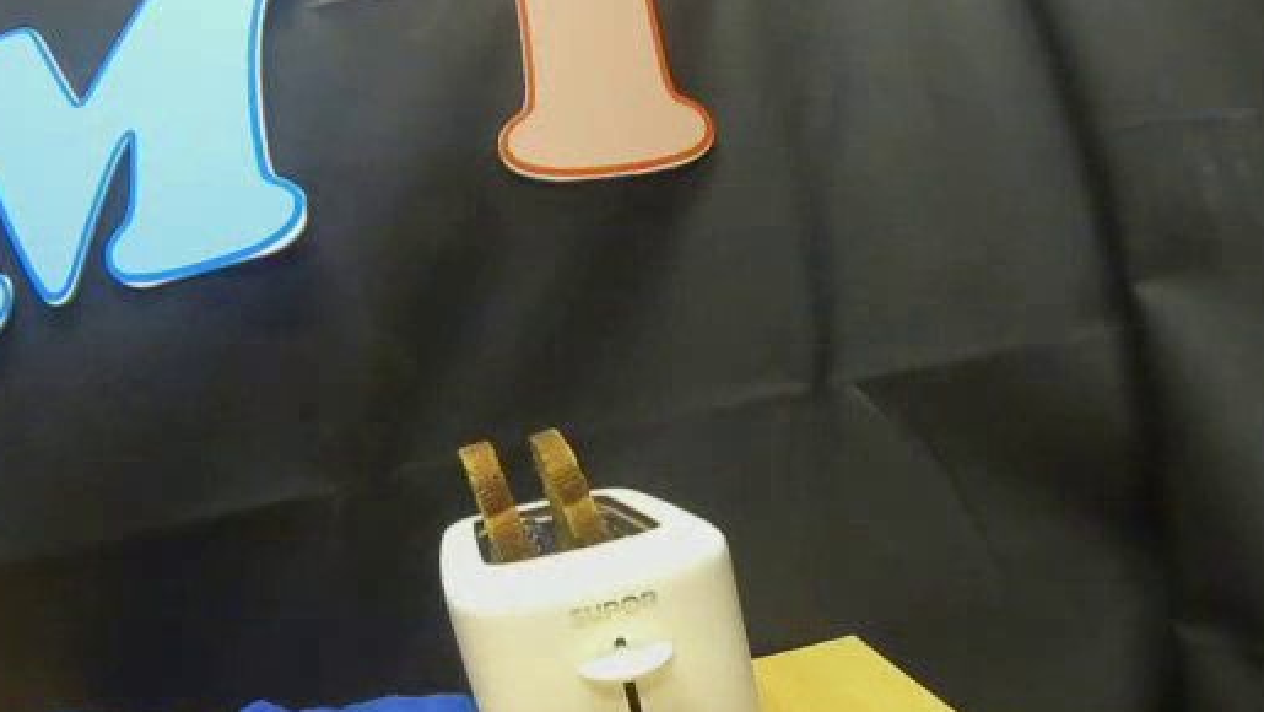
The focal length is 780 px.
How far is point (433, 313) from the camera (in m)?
0.482
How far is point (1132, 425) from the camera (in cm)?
44.2
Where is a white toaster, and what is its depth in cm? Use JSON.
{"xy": [602, 634], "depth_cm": 29.2}
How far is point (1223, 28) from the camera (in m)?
0.338
